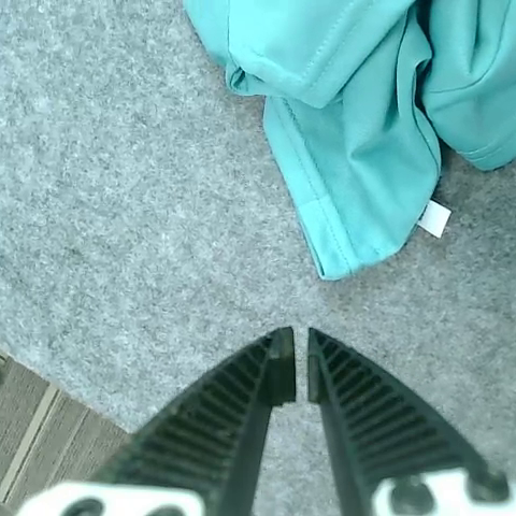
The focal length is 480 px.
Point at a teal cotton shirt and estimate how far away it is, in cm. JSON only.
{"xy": [363, 81], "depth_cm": 19.7}
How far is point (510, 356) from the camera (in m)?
0.239
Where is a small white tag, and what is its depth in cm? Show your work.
Location: (435, 215)
Edges: (428, 231), (441, 205)
Size in pixels = √((441 − 428)² + (231 − 205)²) = 29 px
True size ≈ 1.3 cm
Distance from the camera = focal length × true size ÷ size in pixels = 480 × 1.3 ÷ 29 = 21.5 cm
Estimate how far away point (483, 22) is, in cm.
18.6
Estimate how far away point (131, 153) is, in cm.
25.6
